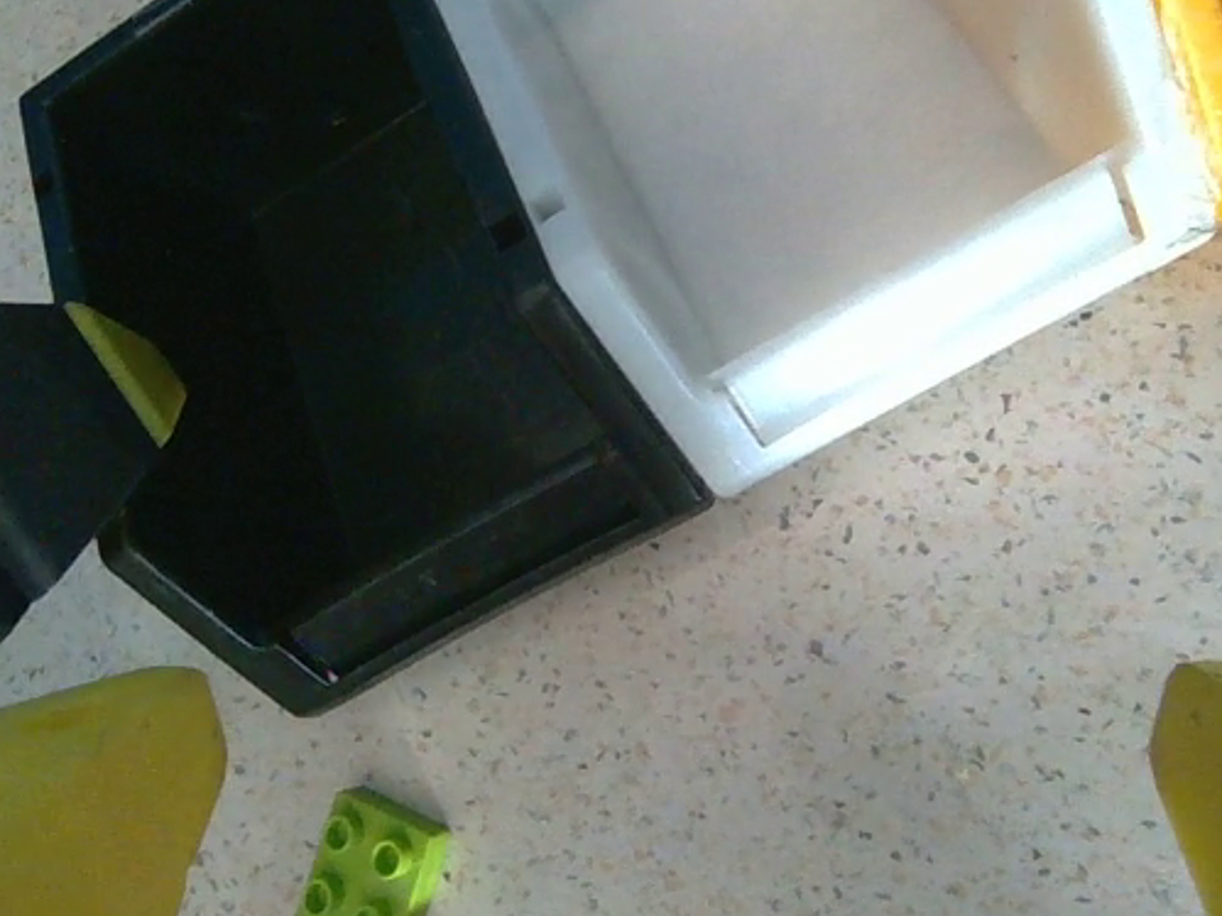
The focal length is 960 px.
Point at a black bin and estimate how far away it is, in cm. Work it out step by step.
Location: (412, 442)
Opposite edges: (135, 18), (462, 629)
Apparent size = sqrt((462 - 135)^2 + (629 - 18)^2) = 693 px
True size ≈ 18.2 cm
Distance from the camera = focal length * true size / apparent size = 960 * 18.2 / 693 = 25.2 cm
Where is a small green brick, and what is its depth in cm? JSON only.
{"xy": [380, 851], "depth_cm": 23.9}
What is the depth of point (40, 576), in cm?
17.4
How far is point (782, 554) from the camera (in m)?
0.238
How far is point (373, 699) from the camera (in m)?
0.265
